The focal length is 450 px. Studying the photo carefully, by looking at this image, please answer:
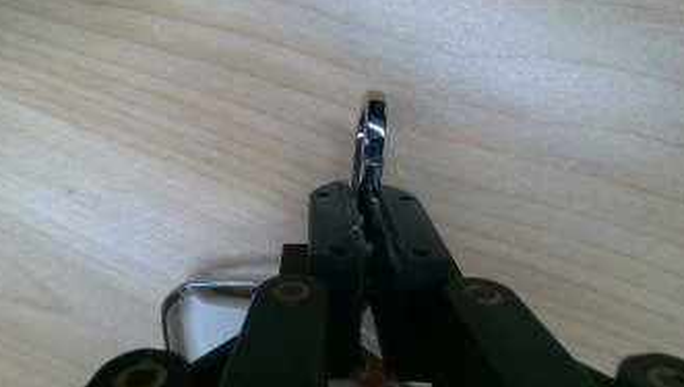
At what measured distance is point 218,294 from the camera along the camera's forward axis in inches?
4.62

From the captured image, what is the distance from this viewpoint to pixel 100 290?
0.123m

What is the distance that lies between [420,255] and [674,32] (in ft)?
0.330

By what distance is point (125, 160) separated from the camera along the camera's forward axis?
0.122m

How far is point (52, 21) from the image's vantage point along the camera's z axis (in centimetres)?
12.0

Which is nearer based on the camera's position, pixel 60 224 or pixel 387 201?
pixel 387 201

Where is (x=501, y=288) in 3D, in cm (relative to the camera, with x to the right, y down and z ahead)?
(2.6, 1.6, 7.5)

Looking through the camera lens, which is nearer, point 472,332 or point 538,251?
point 472,332

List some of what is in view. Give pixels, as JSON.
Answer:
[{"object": "thin chrome metal clasp", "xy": [372, 131]}]

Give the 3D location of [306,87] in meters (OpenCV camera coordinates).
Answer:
(-0.010, -0.028, 0.122)

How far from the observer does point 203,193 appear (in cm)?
12.3

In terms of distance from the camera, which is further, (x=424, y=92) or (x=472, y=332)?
(x=424, y=92)

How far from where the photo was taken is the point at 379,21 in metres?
0.121

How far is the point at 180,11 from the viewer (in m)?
0.120

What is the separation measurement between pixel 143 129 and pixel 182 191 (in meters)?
0.020

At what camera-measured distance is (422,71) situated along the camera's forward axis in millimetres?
122

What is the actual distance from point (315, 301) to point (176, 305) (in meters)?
0.068

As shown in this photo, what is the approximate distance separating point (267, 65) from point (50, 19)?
0.061 m
